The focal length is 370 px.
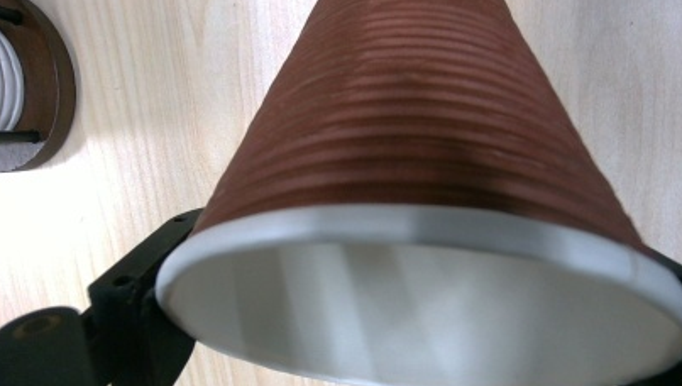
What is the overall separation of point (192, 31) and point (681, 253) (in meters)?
0.266

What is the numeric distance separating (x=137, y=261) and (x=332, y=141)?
0.155 ft

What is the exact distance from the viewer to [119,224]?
22.5cm

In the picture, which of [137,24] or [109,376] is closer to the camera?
[109,376]

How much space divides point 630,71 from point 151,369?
0.206m

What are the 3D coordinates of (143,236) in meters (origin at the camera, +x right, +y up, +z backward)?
(-0.120, -0.026, -0.223)

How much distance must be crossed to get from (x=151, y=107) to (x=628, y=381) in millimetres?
231

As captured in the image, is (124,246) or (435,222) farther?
(124,246)

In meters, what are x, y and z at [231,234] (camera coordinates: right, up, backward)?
(-0.013, -0.005, -0.044)

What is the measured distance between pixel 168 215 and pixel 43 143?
0.083m

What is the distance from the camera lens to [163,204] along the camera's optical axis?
21.7cm

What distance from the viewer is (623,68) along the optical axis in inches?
6.32

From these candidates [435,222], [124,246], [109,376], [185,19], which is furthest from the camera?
[124,246]

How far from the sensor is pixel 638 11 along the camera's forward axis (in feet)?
0.513

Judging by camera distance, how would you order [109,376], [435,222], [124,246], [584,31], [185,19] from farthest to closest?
[124,246], [185,19], [584,31], [109,376], [435,222]

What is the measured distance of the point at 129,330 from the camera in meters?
0.062

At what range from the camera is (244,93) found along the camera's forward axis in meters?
0.197

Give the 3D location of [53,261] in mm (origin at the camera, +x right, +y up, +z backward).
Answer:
(-187, -45, -239)

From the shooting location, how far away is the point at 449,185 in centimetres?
3.8

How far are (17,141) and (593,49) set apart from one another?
0.295m

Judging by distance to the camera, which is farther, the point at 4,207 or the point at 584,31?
the point at 4,207

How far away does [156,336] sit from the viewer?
0.065 m

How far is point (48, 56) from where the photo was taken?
0.205 metres
